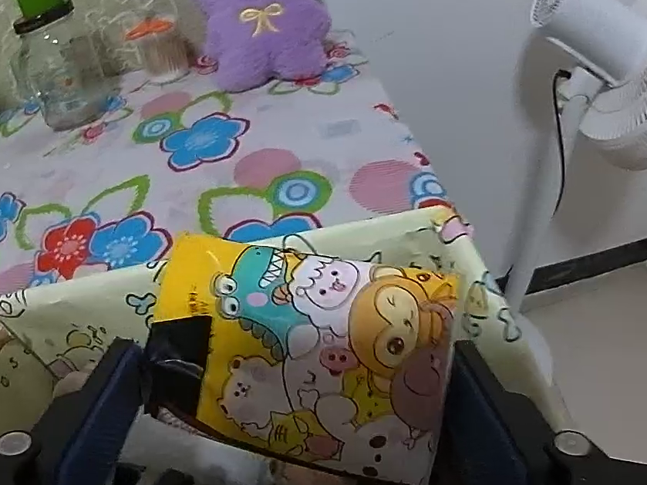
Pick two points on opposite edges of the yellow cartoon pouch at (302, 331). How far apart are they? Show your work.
Actual size ≈ 4.6 cm
Edge pixels: (282, 457), (316, 254)
Apparent size = √((316 − 282)² + (457 − 254)²) = 206 px
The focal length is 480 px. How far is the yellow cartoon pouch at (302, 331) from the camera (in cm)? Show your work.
Depth = focal length × actual size / apparent size = 480 × 4.6 / 206 = 10.7 cm
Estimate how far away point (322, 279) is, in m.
0.105
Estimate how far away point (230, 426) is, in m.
0.100
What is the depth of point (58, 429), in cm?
7.5
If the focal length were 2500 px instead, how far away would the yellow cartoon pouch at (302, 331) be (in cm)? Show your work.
Depth = focal length × actual size / apparent size = 2500 × 4.6 / 206 = 55.8 cm
